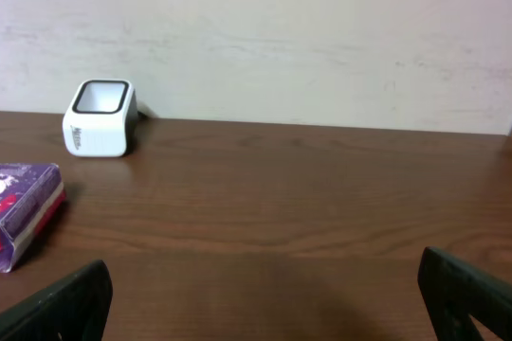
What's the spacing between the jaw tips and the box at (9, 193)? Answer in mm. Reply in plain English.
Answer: Distance from the claw tips to the box is estimated at 306mm.
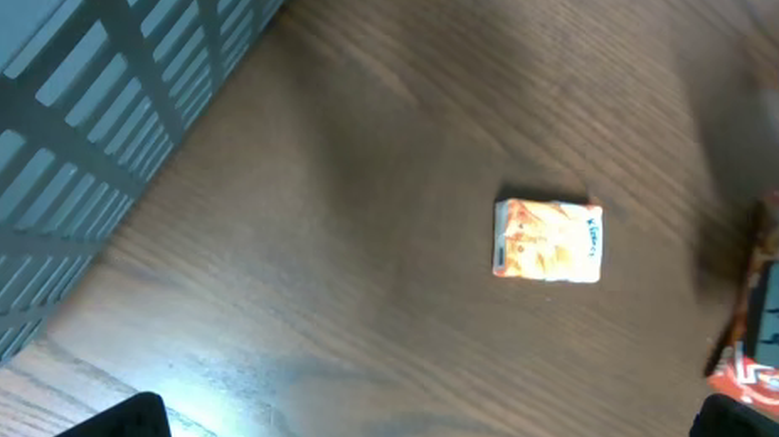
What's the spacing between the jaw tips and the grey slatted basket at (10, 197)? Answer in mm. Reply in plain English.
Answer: Distance from the claw tips to the grey slatted basket is estimated at 160mm.
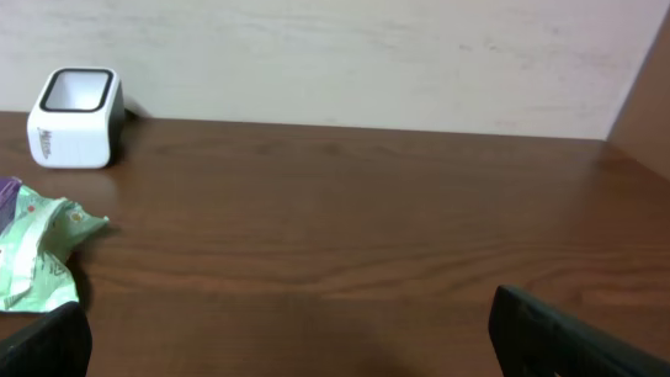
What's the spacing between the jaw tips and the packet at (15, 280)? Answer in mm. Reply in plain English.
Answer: Distance from the claw tips to the packet at (15, 280) is estimated at 251mm.
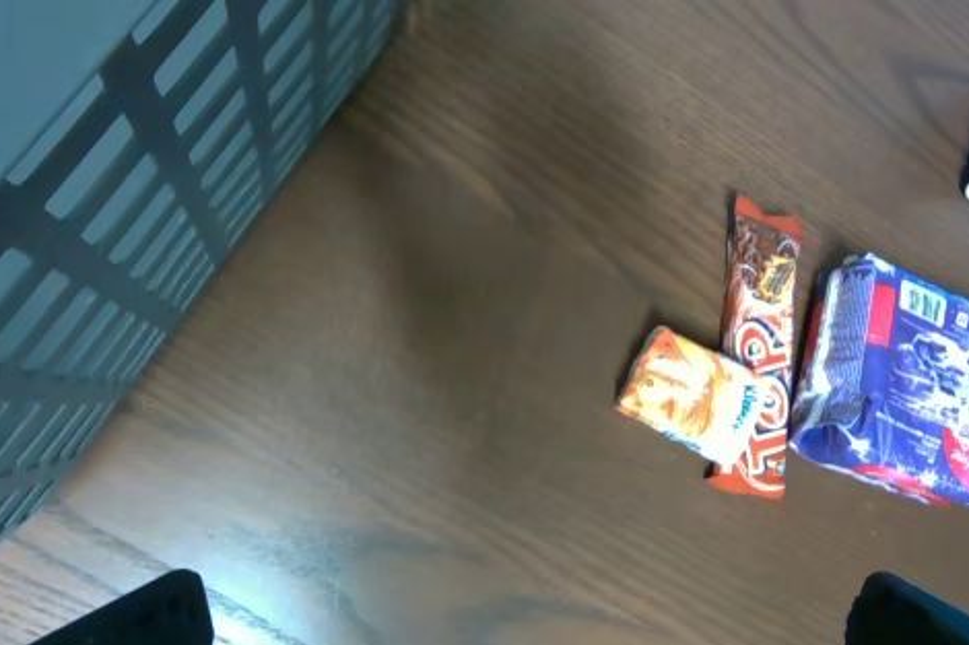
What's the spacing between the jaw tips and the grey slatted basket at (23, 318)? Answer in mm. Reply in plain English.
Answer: Distance from the claw tips to the grey slatted basket is estimated at 158mm.
